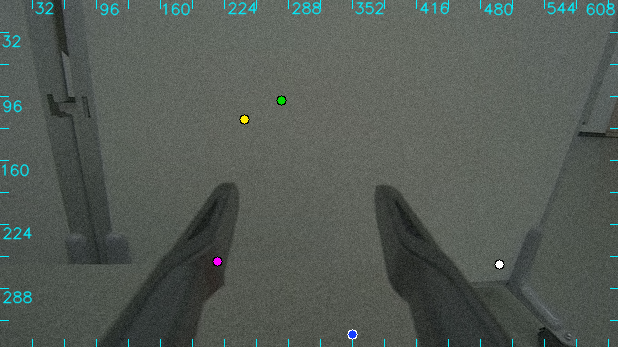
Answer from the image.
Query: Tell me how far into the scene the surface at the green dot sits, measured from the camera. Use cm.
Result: 62 cm
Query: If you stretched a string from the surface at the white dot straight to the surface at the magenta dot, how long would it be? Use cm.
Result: 94 cm
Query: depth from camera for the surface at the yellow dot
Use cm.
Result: 62 cm
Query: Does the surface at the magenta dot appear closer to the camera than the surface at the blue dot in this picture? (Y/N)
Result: Y
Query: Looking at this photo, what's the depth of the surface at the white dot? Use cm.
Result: 86 cm
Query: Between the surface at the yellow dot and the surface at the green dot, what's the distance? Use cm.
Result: 8 cm
